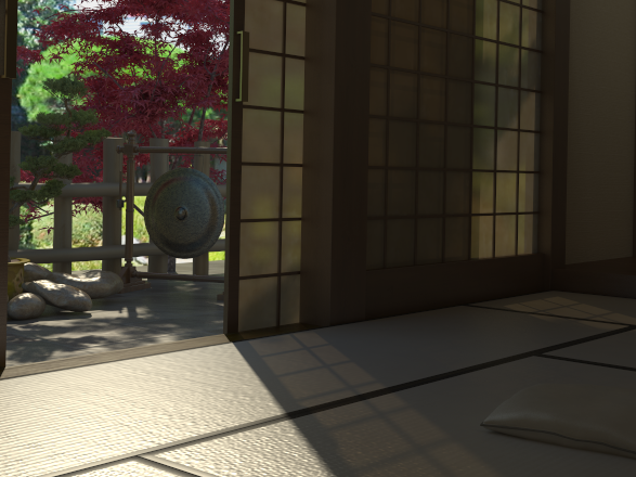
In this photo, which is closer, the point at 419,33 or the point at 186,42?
the point at 419,33

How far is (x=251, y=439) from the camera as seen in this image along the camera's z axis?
250 centimetres

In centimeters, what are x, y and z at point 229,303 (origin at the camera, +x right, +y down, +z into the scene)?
(-38, 27, 418)

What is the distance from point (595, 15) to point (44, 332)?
4062mm

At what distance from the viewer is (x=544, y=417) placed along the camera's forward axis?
2.50 metres

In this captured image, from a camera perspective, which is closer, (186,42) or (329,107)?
(329,107)

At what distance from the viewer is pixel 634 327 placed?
4.42 m

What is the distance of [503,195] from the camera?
5.61 m

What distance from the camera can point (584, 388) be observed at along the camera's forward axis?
275 cm

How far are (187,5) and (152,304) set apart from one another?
3007 millimetres

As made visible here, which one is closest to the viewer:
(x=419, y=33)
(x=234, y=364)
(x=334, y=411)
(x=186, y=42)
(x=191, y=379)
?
(x=334, y=411)

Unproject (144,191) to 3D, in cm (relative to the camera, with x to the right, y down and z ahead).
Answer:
(-123, -34, 689)

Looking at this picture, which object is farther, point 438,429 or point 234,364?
point 234,364

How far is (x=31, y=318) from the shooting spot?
518 centimetres

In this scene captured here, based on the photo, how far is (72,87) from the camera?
5.49 m

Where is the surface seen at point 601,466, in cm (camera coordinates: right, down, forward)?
(67, 54, 229)

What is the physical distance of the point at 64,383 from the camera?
3131 mm

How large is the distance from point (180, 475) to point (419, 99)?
3.12 m

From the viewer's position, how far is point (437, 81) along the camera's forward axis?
5056mm

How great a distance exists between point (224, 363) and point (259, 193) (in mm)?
1043

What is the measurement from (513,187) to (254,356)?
2601 millimetres

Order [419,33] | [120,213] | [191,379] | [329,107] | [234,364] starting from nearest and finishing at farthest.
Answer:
[191,379] → [234,364] → [329,107] → [419,33] → [120,213]

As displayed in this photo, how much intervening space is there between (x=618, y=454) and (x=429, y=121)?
2.87 meters
